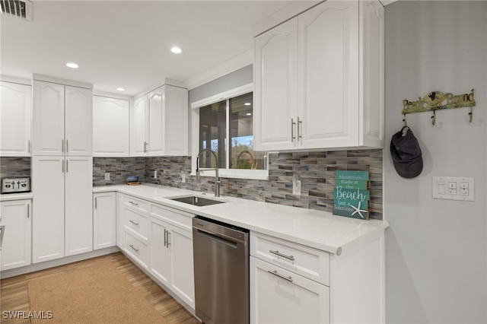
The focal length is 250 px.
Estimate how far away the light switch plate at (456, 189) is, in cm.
139.5
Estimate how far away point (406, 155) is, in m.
1.50
